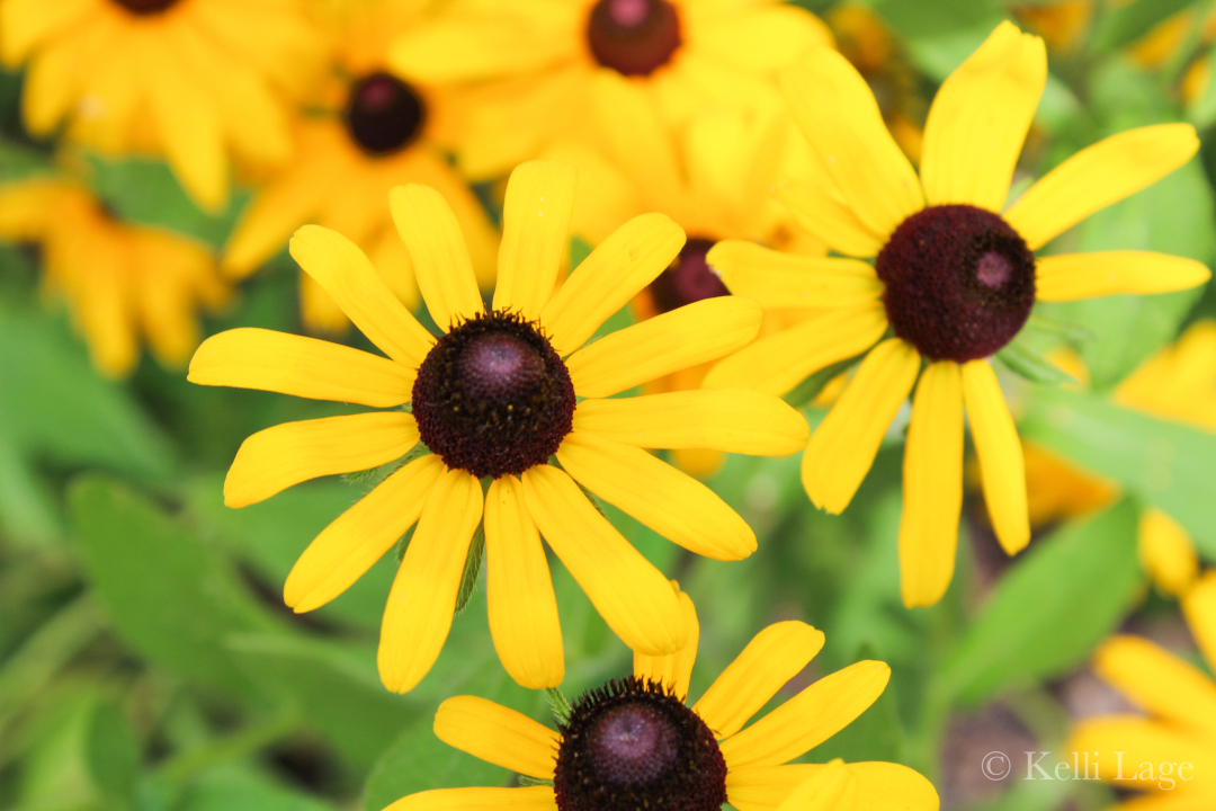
Prompt: What's the real length of the yellow petal located at column 931, row 486, longest dimension?
Response: 2.4 cm

Prompt: Could you tell me whether the flower disc florets located at column 494, row 397 would fit into a gap 2.9 cm wide?
Response: Yes

Prompt: The yellow flower located at column 501, row 429 is how far from the camera?
Response: 13.7 cm

Prompt: Hey, how wide's the yellow flower located at column 501, row 429?
Response: 5.6 cm

Prompt: How far would I have to move to get from the yellow petal located at column 931, row 486 to the yellow flower located at column 501, row 429 in a straight line?
Response: 4.5 cm

